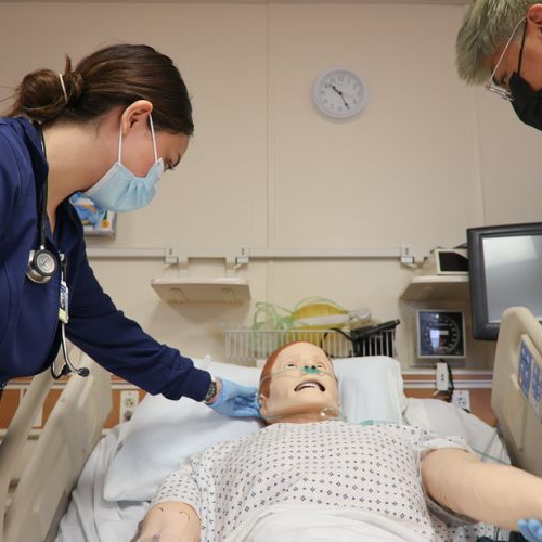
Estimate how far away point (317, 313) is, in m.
3.086
